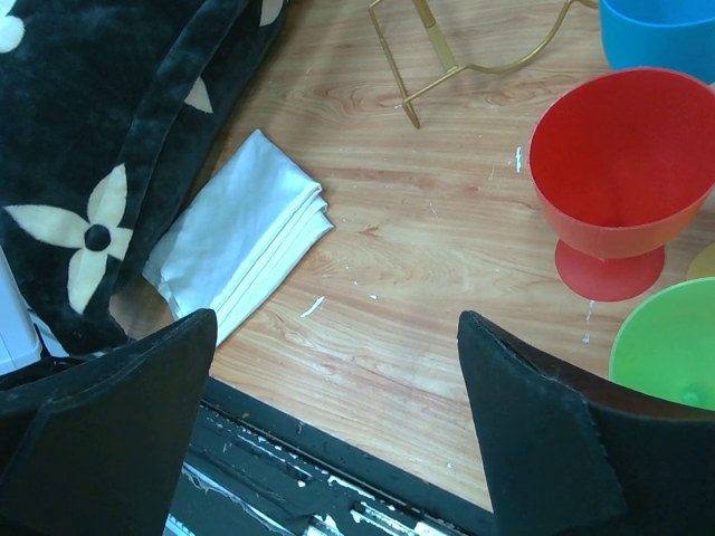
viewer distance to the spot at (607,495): 64 mm
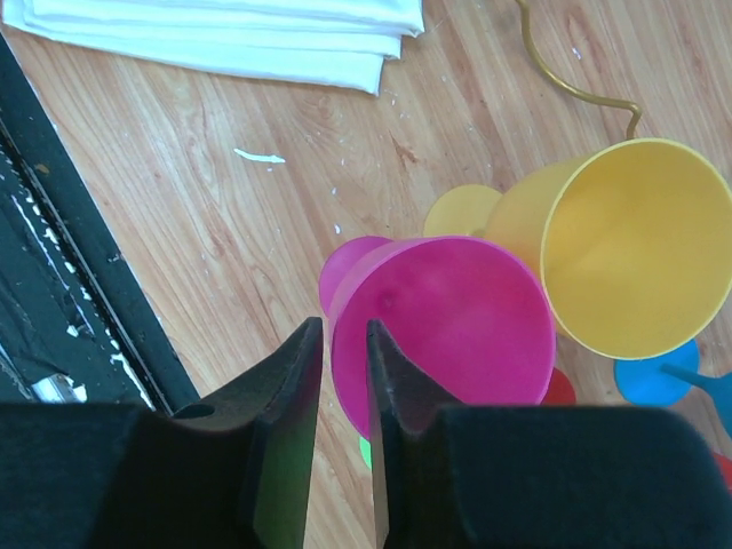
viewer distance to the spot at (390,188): 314 mm
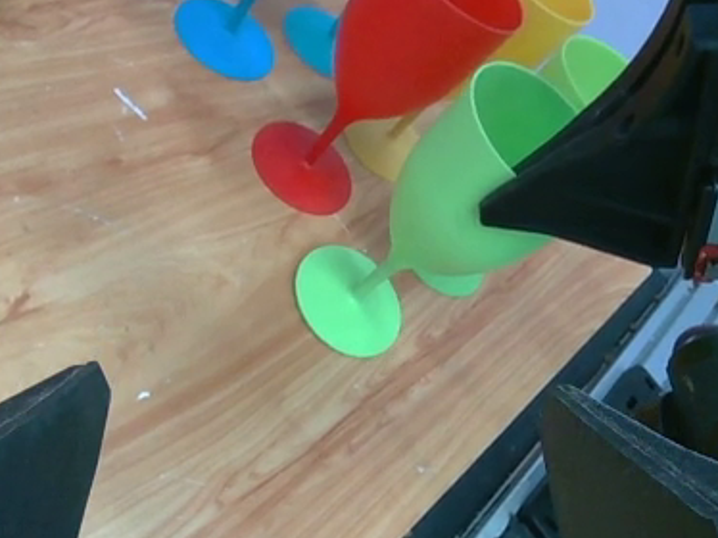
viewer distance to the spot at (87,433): 136 mm
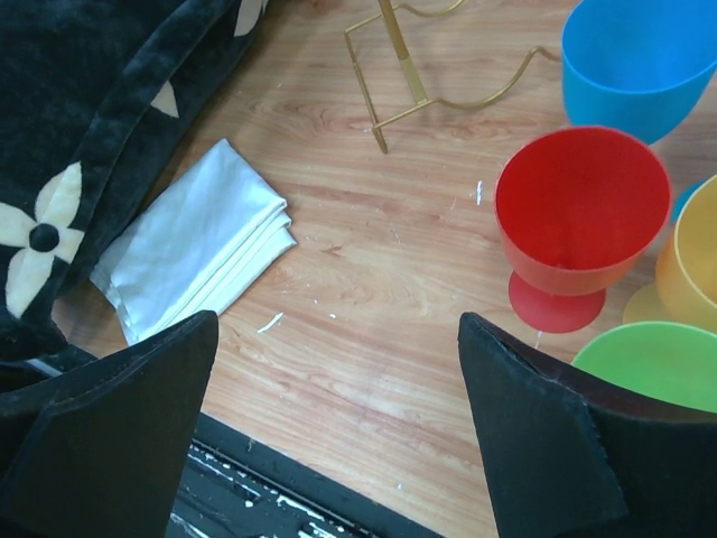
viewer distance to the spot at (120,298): 514 mm
